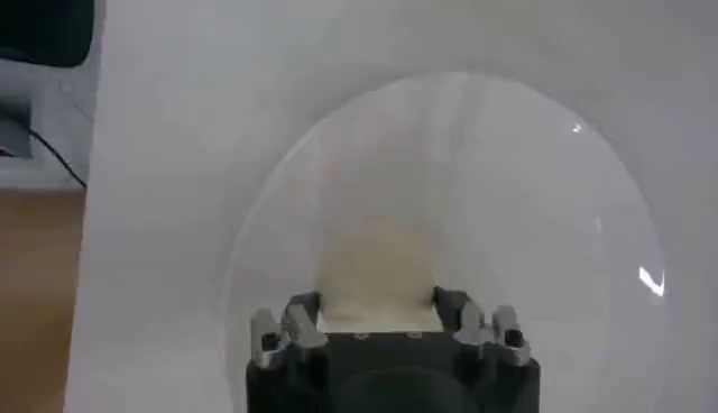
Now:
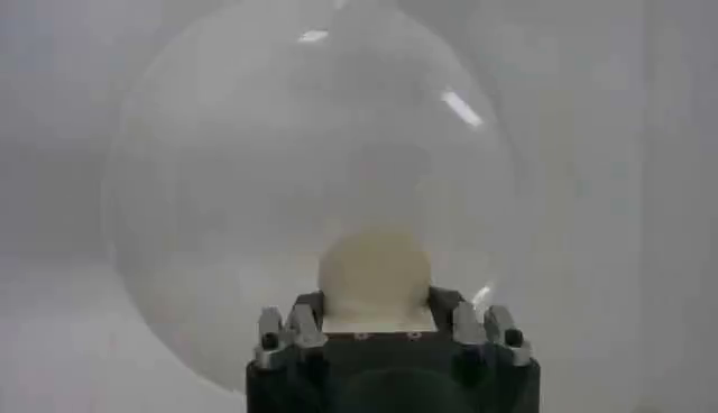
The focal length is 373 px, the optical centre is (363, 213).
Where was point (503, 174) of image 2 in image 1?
[668, 261]
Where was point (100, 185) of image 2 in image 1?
[228, 265]
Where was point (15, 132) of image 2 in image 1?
[145, 201]
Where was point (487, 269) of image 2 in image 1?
[649, 378]
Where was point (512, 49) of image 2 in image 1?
[682, 113]
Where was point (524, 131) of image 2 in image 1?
[693, 209]
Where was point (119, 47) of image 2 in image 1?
[259, 106]
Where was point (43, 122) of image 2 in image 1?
[174, 190]
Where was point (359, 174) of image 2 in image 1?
[510, 259]
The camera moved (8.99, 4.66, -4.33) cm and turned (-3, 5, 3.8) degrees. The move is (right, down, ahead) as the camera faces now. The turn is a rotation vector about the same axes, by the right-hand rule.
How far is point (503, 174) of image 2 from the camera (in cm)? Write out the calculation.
Match in image 1: (668, 261)
Lens distortion: small
Corrected for the turn = (668, 261) rotated by (3, -5, -3.8) degrees = (618, 221)
Parallax in x = 618 - 503 = 115 px
Pixels from centre = 618 - 363 = 255 px
Depth = (focal length * move right - pixels from centre * move ahead) / parallax = (373 * 8.99 - 255 * (-4.33)) / 115 = (3353.27 - (-1104.15)) / 115 = 4457.42 / 115 = 38.8 cm
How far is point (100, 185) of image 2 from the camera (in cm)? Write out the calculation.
Match in image 1: (228, 265)
Lens distortion: small
Corrected for the turn = (228, 265) rotated by (3, -5, -3.8) degrees = (194, 257)
Parallax in x = 194 - 100 = 94 px
Pixels from centre = 194 - 363 = -169 px
Depth = (focal length * move right - pixels from centre * move ahead) / parallax = (373 * 8.99 - (-169) * (-4.33)) / 94 = (3353.27 - 731.77) / 94 = 2621.5 / 94 = 27.9 cm
